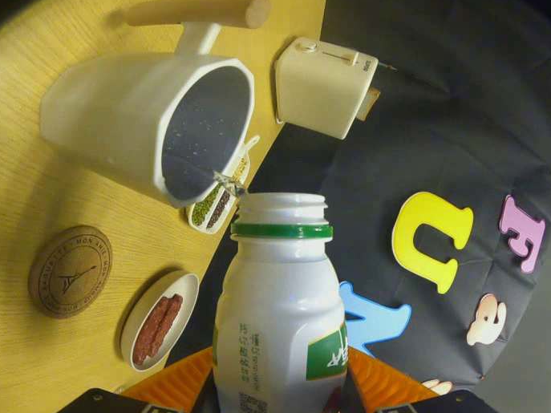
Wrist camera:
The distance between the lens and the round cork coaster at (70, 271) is 165 mm.
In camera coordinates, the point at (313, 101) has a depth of 446 mm.
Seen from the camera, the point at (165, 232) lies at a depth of 336 mm.
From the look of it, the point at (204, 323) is 688 mm from the camera.
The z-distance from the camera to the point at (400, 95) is 840 mm.
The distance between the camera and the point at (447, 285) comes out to 706 mm.
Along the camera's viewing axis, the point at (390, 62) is 820 mm out.
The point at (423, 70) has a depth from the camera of 786 mm.
